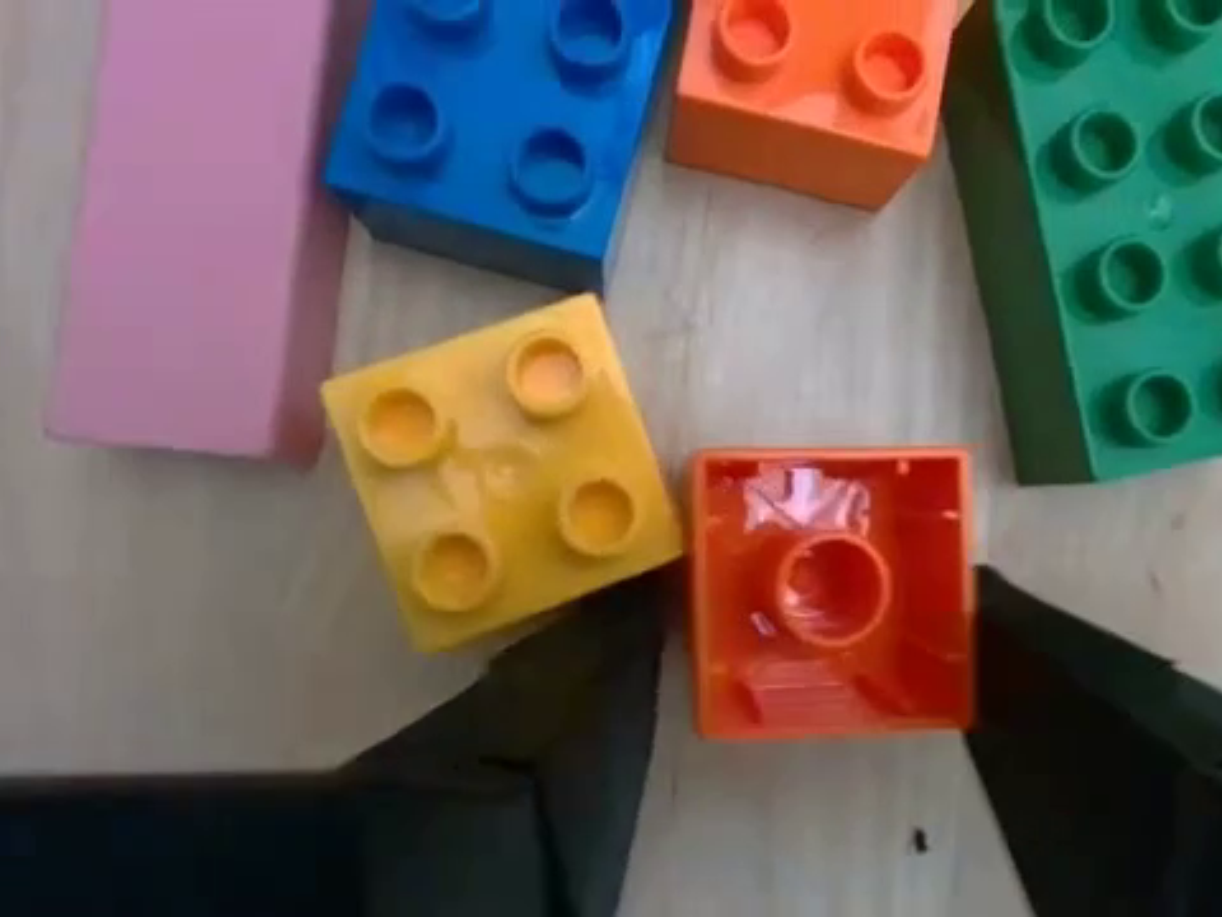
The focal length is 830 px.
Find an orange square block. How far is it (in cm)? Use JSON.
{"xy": [810, 77], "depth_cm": 9.7}
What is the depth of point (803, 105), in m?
0.097
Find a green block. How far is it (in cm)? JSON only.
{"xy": [1098, 115], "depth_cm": 10.0}
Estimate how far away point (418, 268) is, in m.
0.109
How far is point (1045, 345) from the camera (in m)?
0.105
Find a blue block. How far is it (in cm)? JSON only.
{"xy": [500, 100], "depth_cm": 9.2}
